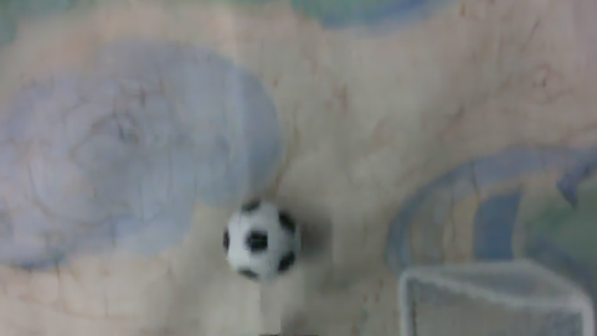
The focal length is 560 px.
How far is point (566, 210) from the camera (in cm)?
27.8
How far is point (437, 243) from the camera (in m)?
0.284
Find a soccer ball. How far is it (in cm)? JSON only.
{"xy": [262, 232], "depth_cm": 27.3}
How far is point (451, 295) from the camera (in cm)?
28.6
